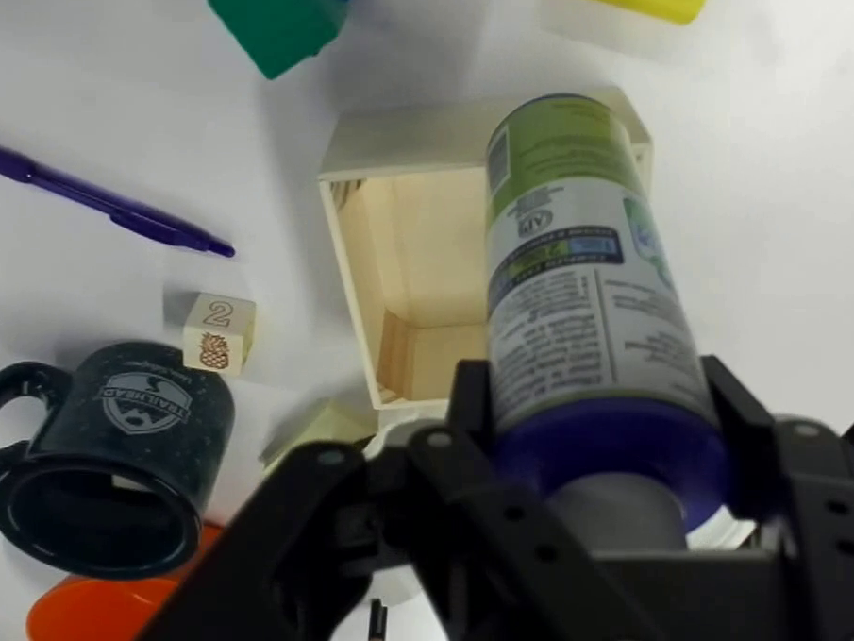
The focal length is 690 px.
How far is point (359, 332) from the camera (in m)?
0.314
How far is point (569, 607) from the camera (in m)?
0.076
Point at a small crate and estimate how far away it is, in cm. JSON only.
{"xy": [402, 170], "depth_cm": 26.3}
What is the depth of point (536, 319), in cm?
14.5
